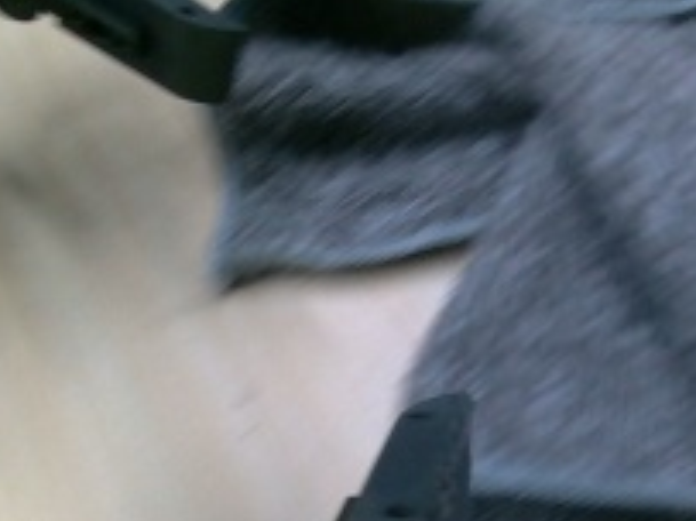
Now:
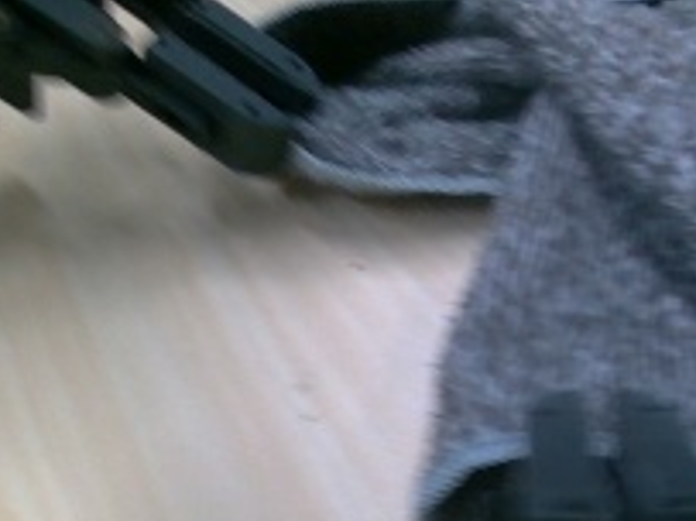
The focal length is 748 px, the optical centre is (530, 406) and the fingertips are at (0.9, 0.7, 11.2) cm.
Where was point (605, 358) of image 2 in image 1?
[566, 383]
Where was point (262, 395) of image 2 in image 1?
[206, 407]
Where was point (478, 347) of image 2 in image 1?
[445, 363]
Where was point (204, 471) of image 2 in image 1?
[144, 479]
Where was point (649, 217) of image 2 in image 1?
[625, 250]
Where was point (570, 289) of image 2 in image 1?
[541, 314]
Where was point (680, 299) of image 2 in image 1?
[641, 335]
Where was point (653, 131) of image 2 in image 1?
[641, 165]
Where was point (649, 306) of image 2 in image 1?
[612, 338]
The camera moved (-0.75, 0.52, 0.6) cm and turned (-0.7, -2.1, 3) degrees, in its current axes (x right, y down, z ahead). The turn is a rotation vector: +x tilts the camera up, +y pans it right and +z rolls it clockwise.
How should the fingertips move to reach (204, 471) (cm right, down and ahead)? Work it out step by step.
In image 1: (144, 479)
Lens distortion: small
Corrected for the turn = (144, 479) rotated by (0.7, 2.1, -3) degrees = (183, 488)
Parallax in x = 183 - 204 = -21 px
Pixels from centre = 183 - 530 = -347 px
Depth = (focal length * move right - pixels from centre * move ahead) / parallax = (748 * (-0.75) - (-347) * 0.6) / (-21) = (-561 - (-208.2)) / (-21) = -352.8 / (-21) = 16.8 cm
Right of the camera = (x - centre x) * depth / focal length = (204 - 530) * 16.8 / 748 = -7.3 cm
Down from the camera = (y - centre y) * depth / focal length = (471 - 406) * 16.8 / 748 = 1.5 cm
From the fingertips = (right, down, depth) - fingertips = (-7.3, 1.5, 16.8) - (0.9, 0.7, 11.2) = (-8.2, 0.8, 5.6) cm
Between the fingers? no
